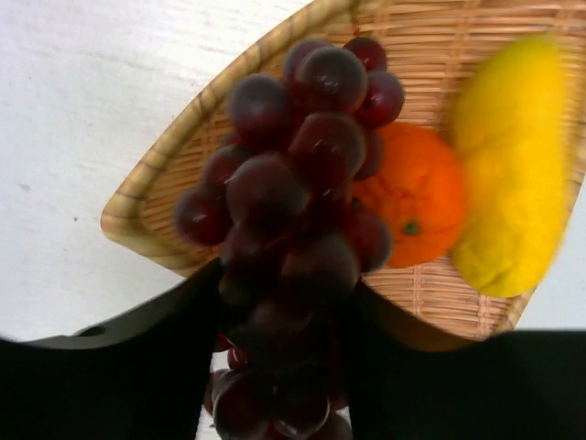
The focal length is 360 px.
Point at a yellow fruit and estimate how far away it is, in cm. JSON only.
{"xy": [505, 121], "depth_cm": 14.7}
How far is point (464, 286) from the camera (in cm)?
21.3
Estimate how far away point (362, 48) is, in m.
0.127
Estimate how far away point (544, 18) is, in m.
0.153
